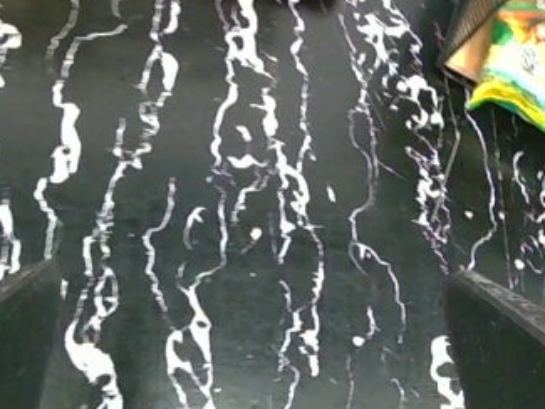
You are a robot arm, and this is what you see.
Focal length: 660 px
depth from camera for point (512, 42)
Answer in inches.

The camera is 17.9 inches from point (512, 42).

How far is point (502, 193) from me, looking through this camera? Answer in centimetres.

46.9 centimetres.

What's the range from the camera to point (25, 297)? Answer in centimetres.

Depth: 12.3 centimetres.

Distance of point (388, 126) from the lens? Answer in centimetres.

Maybe 46.0 centimetres.

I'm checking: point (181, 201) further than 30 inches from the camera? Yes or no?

no

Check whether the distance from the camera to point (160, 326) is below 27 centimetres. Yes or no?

no

